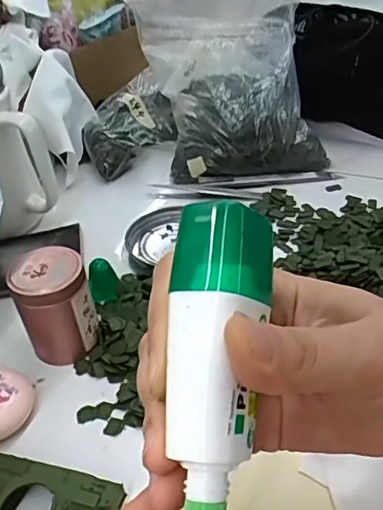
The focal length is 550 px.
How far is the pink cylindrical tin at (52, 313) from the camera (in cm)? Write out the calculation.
Opposite edges: (35, 249), (73, 363)
True size ≈ 7.7 cm
Size in pixels = √((73 − 35)² + (363 − 249)²) = 120 px
Depth = focal length × true size / size in pixels = 550 × 7.7 / 120 = 35.3 cm
